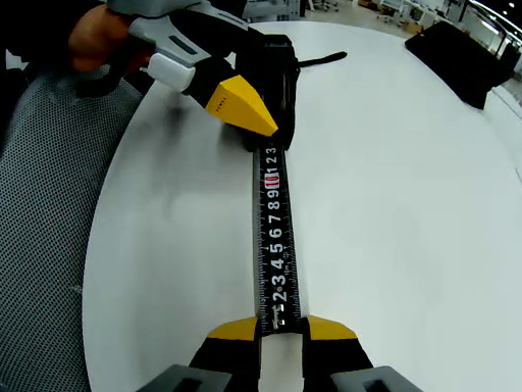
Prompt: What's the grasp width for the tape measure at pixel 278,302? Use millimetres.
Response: That'd be about 23 mm.

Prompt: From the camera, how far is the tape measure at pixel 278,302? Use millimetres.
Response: Looks like 109 mm.

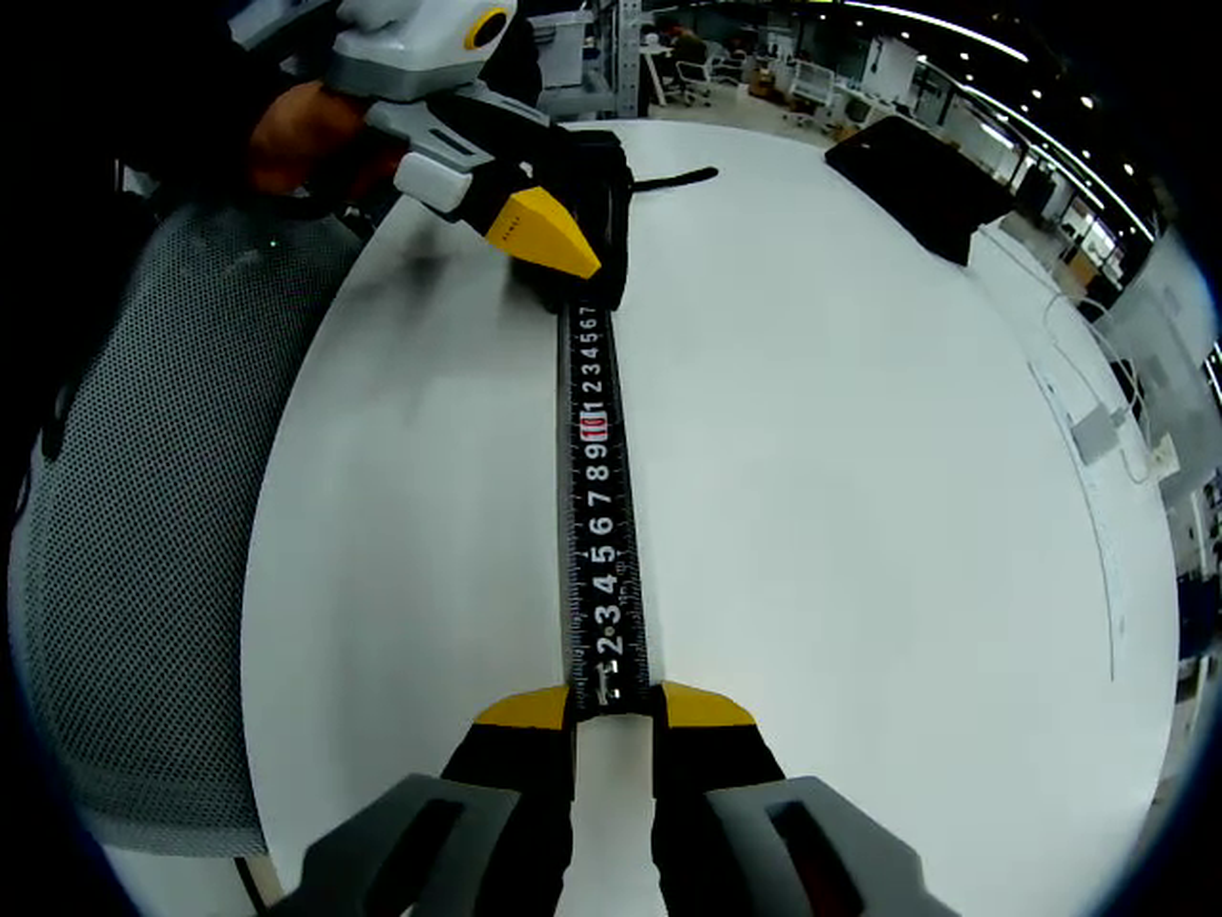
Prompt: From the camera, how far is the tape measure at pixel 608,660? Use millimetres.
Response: Looks like 109 mm.

